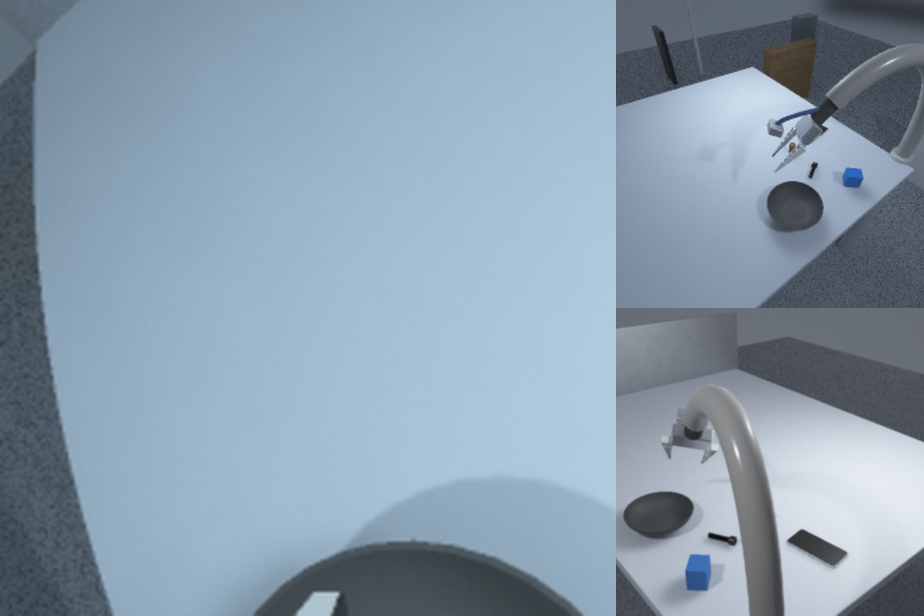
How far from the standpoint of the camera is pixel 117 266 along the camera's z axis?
1.568ft

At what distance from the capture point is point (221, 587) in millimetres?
315

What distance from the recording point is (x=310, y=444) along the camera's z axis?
0.321 m

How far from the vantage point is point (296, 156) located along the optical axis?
0.425 metres

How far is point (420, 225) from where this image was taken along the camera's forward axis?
1.134 ft

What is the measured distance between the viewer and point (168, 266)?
443 millimetres

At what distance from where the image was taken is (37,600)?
1749 mm

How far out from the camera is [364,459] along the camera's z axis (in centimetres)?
30.2
